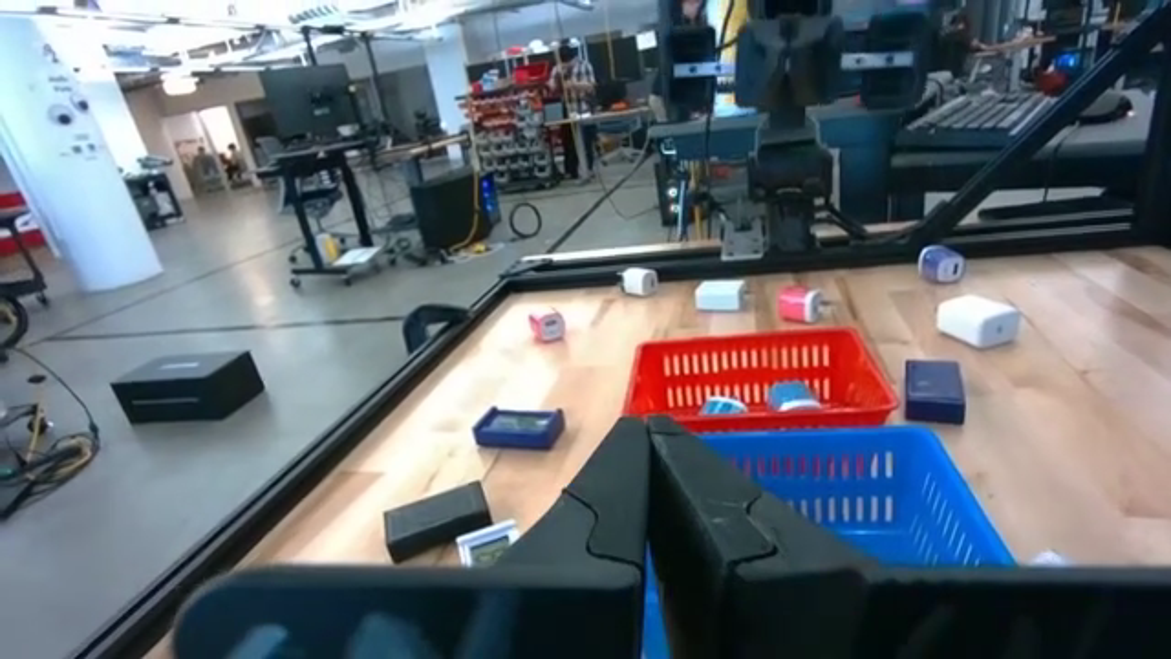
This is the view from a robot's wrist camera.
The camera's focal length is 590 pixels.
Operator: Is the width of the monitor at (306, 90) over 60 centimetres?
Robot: no
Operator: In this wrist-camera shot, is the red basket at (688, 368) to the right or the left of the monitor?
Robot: right
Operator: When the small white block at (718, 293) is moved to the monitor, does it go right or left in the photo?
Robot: left
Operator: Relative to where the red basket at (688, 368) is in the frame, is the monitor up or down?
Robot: up
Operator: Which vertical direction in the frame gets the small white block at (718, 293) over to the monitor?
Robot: up
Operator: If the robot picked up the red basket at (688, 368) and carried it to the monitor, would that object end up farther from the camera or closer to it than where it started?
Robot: farther
